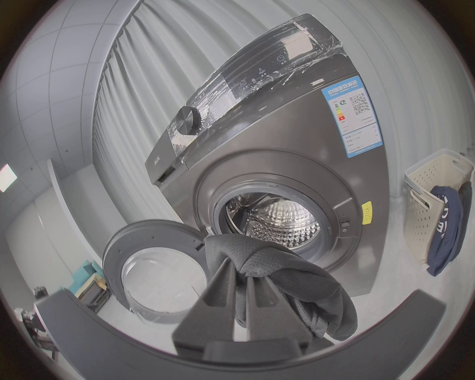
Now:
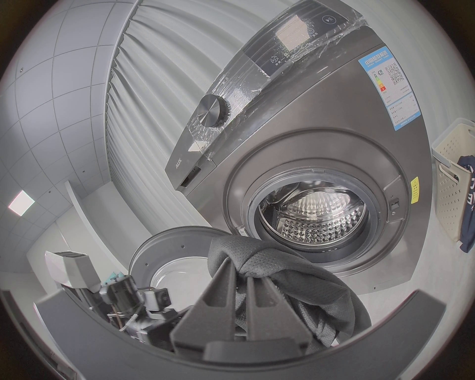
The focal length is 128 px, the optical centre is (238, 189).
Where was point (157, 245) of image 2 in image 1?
[130, 233]
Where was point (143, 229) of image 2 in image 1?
[119, 217]
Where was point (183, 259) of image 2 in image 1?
[152, 249]
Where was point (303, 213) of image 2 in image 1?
[273, 218]
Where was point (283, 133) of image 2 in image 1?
[244, 149]
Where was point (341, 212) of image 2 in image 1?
[307, 222]
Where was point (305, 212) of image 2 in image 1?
[274, 218]
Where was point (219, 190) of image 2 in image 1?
[190, 189]
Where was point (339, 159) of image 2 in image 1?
[292, 177]
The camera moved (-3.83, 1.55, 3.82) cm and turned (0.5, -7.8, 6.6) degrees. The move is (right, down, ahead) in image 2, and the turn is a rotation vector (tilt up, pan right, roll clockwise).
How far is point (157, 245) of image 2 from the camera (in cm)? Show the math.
In image 1: (130, 233)
Lens distortion: too large to triangulate
Depth ~ 30.6 cm
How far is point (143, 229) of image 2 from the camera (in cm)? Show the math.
In image 1: (119, 217)
Lens distortion: too large to triangulate
Depth ~ 313.3 cm
